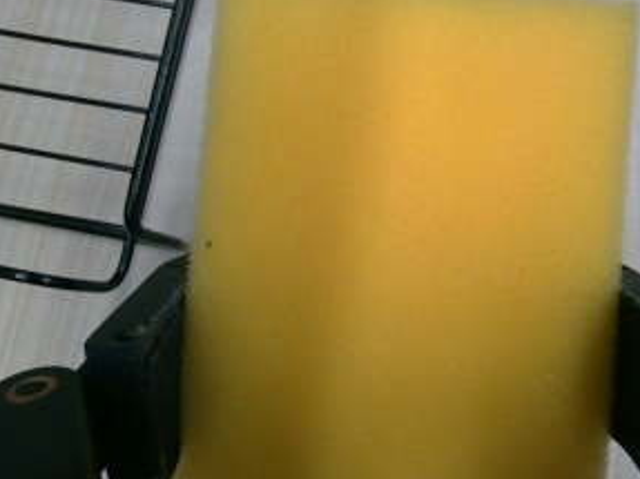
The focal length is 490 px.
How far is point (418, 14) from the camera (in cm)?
6.9
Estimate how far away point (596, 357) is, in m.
0.076
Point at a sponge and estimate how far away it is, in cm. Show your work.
Position in the image: (409, 259)
Endpoints: (191, 243), (616, 273)
Size in the image = √((616 − 191)² + (273 − 243)²) = 426 px
Actual size ≈ 6.7 cm
Depth = focal length × actual size ÷ size in the image = 490 × 6.7 ÷ 426 = 7.7 cm
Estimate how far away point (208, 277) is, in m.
0.073
